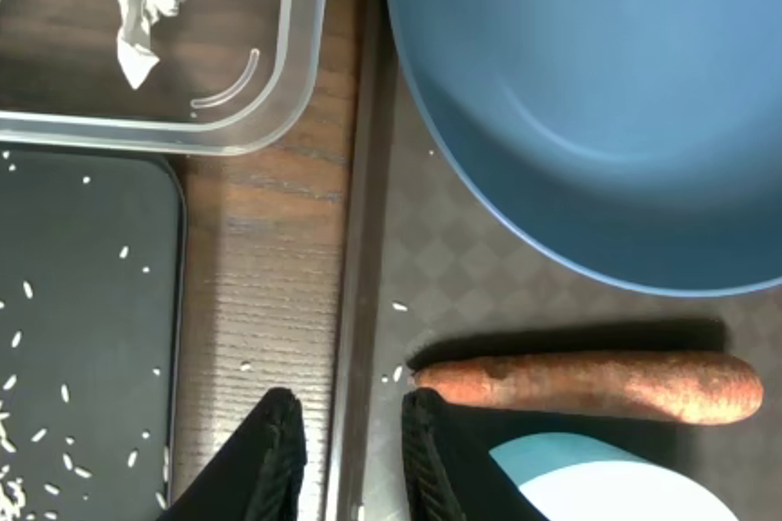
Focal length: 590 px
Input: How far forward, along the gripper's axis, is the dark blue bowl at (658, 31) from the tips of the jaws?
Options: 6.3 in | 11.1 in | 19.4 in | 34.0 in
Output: 6.3 in
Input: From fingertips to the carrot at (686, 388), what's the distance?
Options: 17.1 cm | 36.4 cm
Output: 17.1 cm
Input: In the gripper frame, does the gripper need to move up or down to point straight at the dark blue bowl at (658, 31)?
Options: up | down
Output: up
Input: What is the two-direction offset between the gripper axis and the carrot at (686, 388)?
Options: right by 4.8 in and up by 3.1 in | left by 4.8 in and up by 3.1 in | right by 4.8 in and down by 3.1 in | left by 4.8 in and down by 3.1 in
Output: right by 4.8 in and down by 3.1 in
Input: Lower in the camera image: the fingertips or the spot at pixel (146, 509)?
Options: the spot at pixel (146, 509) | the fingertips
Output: the spot at pixel (146, 509)
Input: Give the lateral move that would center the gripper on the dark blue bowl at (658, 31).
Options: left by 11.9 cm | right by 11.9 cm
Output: right by 11.9 cm
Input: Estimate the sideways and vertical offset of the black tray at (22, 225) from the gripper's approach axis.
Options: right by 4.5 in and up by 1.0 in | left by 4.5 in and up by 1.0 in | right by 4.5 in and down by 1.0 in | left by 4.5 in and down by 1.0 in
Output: left by 4.5 in and down by 1.0 in
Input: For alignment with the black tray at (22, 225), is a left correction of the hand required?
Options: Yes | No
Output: Yes
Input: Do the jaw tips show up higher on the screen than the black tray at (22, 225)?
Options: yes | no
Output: no
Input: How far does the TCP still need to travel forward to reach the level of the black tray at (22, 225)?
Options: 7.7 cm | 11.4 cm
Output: 11.4 cm
